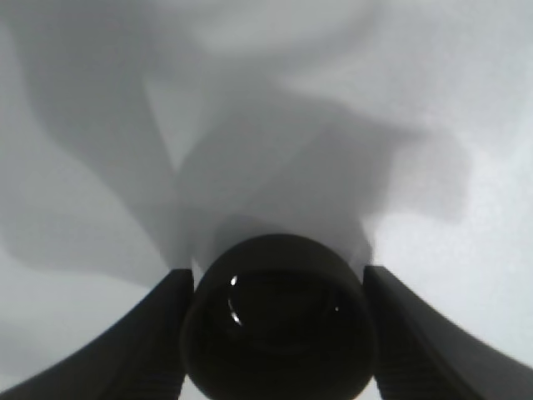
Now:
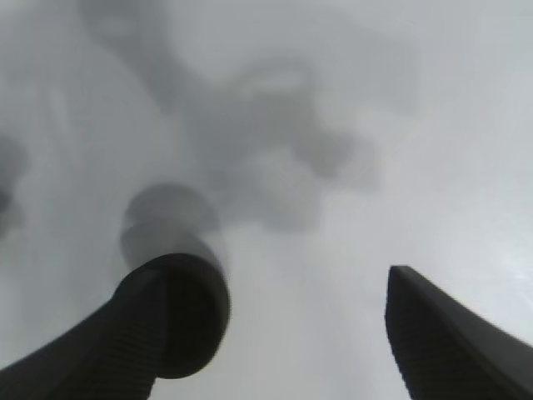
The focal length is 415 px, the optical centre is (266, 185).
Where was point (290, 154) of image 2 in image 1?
out of view
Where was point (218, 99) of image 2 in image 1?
out of view
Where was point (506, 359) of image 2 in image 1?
on the gripper
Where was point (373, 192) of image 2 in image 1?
out of view
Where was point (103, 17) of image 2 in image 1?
out of view
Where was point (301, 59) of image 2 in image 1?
out of view
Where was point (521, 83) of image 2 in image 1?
out of view
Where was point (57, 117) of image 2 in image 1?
out of view
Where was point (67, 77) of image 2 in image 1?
out of view
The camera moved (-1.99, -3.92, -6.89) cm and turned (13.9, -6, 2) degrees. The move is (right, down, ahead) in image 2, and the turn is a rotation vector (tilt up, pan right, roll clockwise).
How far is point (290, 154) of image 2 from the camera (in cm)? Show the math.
Match in image 1: out of view, so can't triangulate
Estimated depth ≈ 18.5 cm
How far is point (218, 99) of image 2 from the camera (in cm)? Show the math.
Match in image 1: out of view, so can't triangulate
Estimated depth ≈ 18.7 cm
